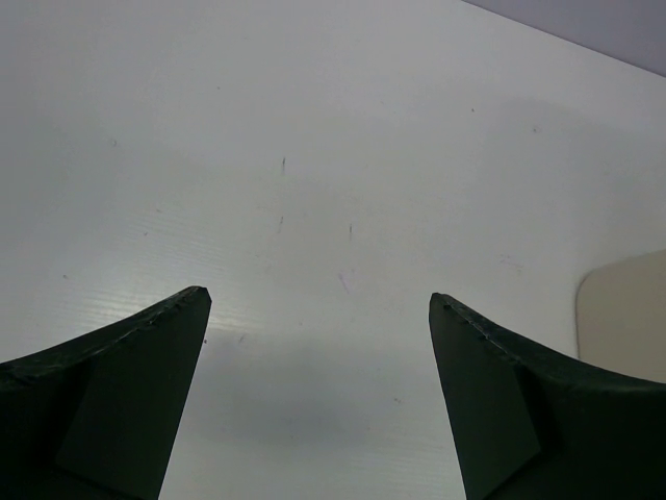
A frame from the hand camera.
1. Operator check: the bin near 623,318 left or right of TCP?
Right
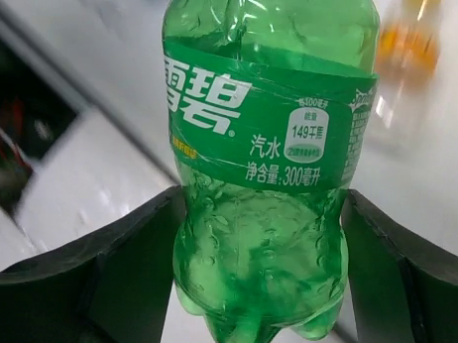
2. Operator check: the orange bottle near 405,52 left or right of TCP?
Right
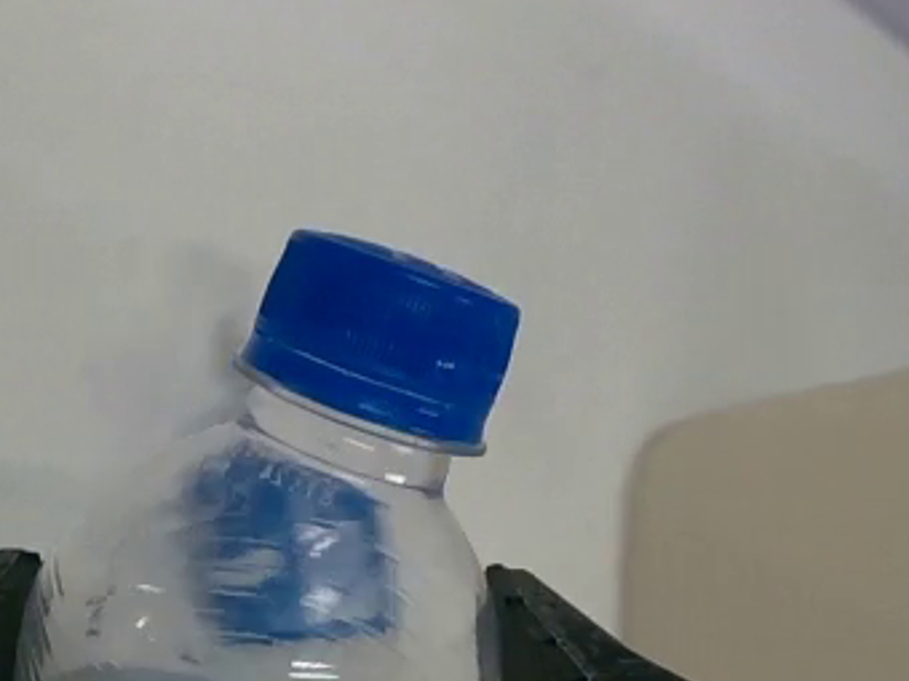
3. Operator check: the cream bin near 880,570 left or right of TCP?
Right
